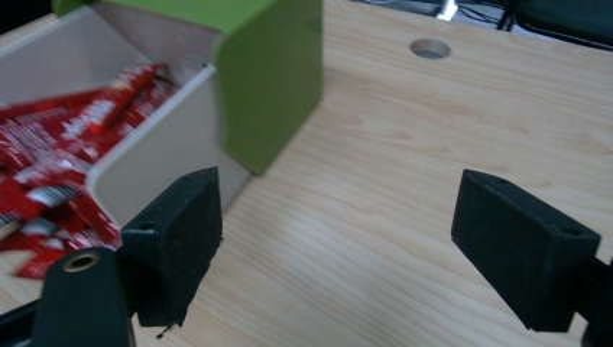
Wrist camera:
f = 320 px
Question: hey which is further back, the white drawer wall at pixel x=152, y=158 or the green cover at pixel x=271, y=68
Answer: the green cover

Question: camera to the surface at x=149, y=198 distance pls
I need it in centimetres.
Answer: 16.1 cm

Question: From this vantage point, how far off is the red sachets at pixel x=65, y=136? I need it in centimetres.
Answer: 18.1 cm

